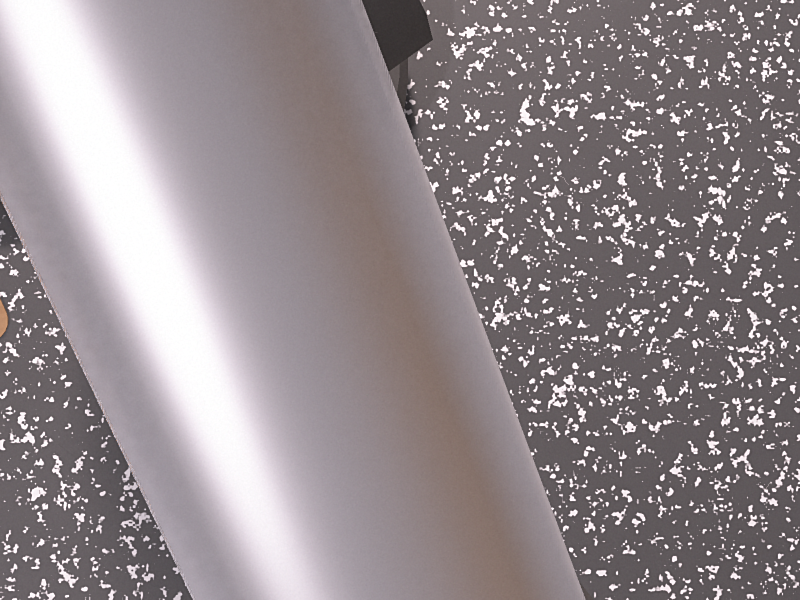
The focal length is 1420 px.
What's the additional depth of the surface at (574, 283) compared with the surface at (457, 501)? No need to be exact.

40 centimeters farther.

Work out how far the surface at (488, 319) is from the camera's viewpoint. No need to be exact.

Looks like 69 centimeters.

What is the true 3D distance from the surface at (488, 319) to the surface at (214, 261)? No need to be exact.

The distance is about 43 centimeters.

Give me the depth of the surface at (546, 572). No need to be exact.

Around 31 centimeters.

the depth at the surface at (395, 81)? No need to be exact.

66 centimeters, roughly.

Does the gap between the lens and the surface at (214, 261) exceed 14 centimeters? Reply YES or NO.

YES

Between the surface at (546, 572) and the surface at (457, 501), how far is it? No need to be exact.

I get 4 centimeters.

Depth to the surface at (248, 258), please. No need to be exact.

About 26 centimeters from the camera.

